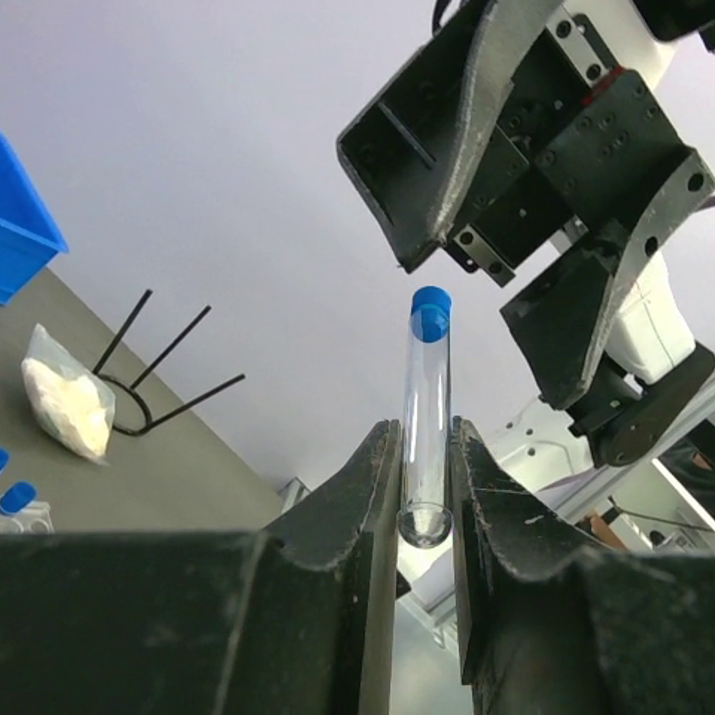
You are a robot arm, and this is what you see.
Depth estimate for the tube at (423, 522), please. 4.8 inches
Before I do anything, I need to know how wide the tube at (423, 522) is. 0.5 inches
